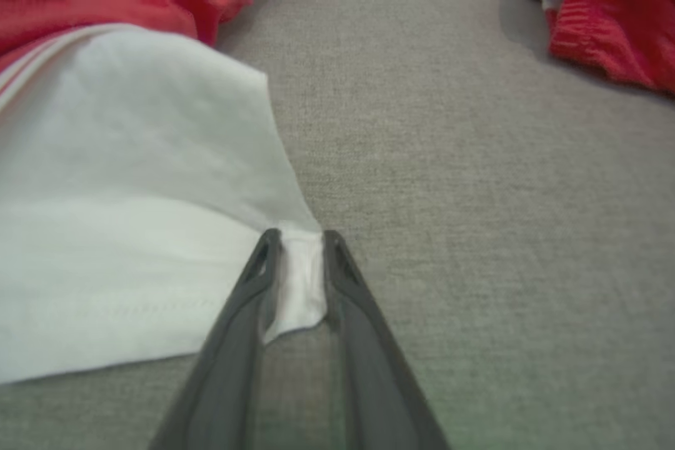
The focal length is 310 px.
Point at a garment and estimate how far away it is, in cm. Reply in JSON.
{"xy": [104, 189], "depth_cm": 9.0}
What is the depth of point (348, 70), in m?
0.141
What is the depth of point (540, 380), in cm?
7.7
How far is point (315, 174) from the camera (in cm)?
10.9
